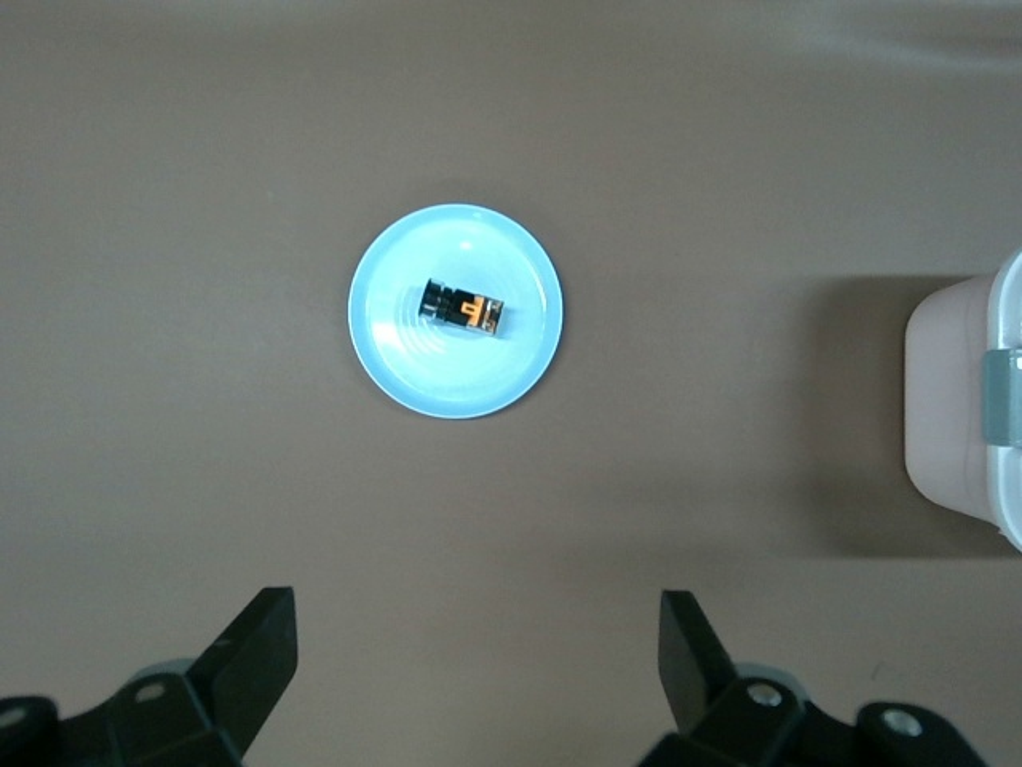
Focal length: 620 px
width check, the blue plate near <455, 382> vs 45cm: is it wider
Nope.
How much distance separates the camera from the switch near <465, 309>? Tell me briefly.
Measured from the camera, the switch near <465, 309> is 51.8cm away.
